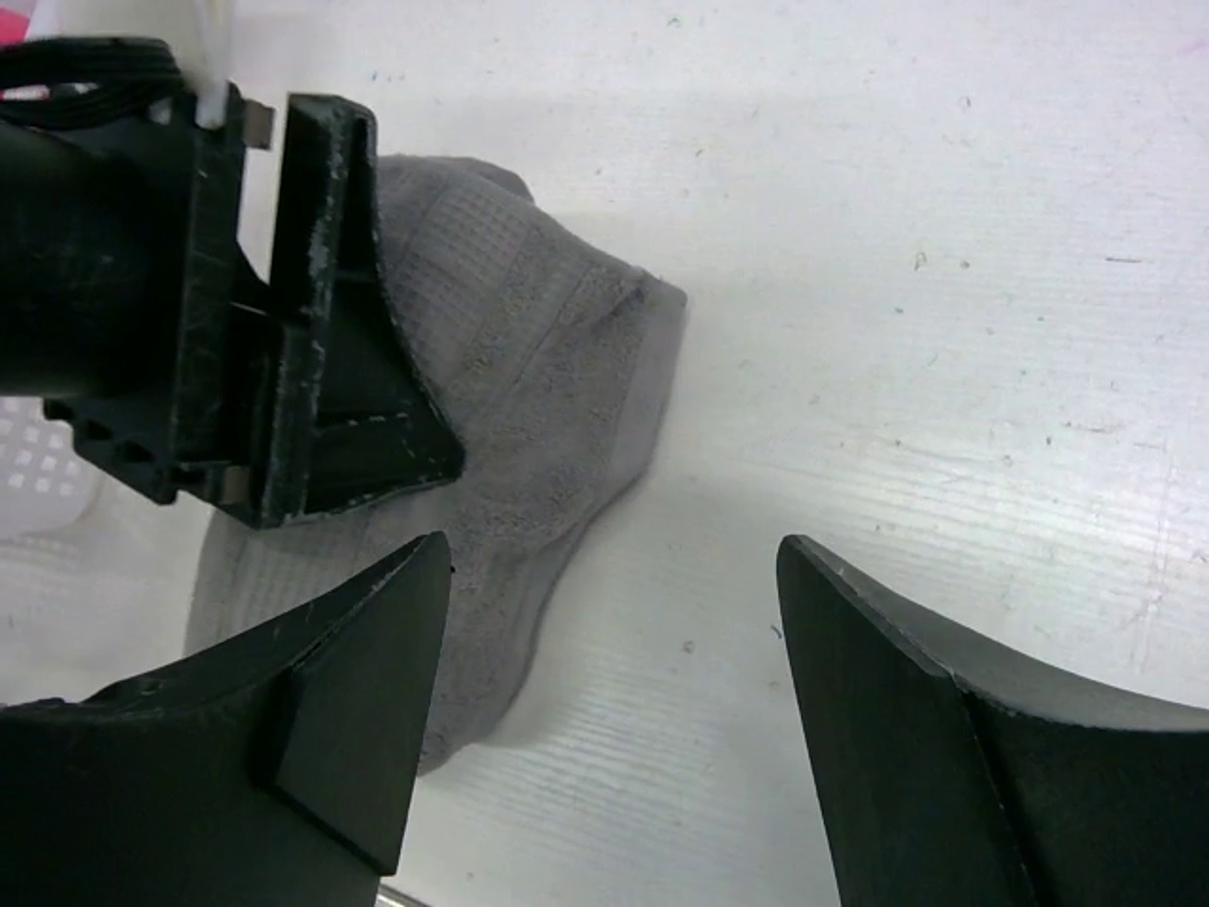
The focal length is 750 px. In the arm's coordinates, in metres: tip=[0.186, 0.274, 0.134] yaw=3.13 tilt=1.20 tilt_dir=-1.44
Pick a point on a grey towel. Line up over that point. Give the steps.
Grey towel: pixel (543, 341)
Going straight down, the gripper lands at: (738, 614)
Gap right in the picture ≈ -0.047 m
Gap up in the picture ≈ 0.084 m
Picture right, in the arm's axes = (cos(yaw), sin(yaw)) = (cos(3.13), sin(3.13)) = (-1.000, 0.012)
Picture up, in the arm's axes = (-sin(yaw), cos(yaw)) = (-0.012, -1.000)
Move = gap right × picture right + gap up × picture up = -0.047 × (-1.000, 0.012) + 0.084 × (-0.012, -1.000) = (0.046, -0.085) m
New position = tip + move = (0.186, 0.274) + (0.046, -0.085) = (0.232, 0.189) m
Distance to move = √(0.046² + (-0.085)²) = 0.097 m
Lined up before moving (within 0.02 m)? 0.097 ≥ 0.02, so no
